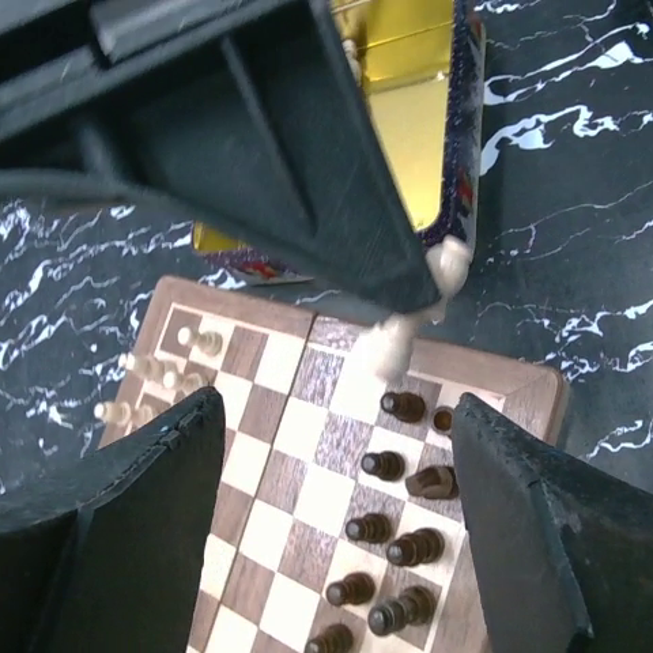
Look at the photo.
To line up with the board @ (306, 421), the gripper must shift left.
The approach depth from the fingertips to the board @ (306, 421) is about 9.3cm.
